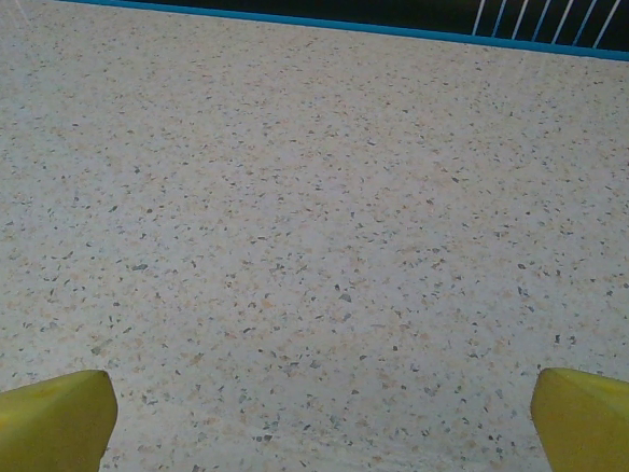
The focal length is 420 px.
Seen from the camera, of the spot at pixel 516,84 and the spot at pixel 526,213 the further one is the spot at pixel 516,84.
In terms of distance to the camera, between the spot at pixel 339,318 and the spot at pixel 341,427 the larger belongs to the spot at pixel 339,318.
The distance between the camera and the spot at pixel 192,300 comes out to 19.4 centimetres.
